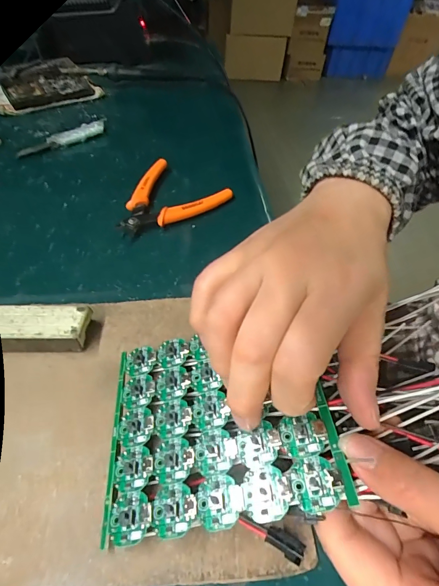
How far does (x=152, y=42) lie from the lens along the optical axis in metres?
0.563

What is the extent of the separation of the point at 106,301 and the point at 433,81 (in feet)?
1.022

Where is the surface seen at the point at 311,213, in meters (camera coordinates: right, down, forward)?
(0.051, -0.044, 0.186)

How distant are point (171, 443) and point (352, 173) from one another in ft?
0.625

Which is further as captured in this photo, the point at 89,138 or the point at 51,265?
the point at 89,138

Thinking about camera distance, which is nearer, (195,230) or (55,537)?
(55,537)

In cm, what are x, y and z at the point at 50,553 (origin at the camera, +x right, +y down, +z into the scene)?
(-8.0, 12.4, 15.9)

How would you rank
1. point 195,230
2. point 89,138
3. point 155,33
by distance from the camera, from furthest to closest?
point 155,33 → point 89,138 → point 195,230

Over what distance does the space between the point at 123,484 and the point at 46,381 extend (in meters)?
0.088

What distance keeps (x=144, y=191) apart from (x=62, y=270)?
0.380 ft

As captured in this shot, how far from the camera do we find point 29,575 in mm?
154

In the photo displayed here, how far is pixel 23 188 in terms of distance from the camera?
0.350m

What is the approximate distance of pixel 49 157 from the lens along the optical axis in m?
0.392

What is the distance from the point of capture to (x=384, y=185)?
0.206 m

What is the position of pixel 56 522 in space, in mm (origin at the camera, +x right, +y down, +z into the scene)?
(-81, 114, 167)

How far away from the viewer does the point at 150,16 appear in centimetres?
56.0

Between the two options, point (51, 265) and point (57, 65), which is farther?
point (57, 65)

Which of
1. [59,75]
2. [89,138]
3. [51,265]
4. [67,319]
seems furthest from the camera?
[59,75]

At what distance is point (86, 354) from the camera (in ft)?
0.754

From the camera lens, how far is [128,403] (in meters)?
0.203

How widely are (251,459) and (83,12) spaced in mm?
650

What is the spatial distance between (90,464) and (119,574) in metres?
0.053

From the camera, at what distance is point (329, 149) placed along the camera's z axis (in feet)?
0.844
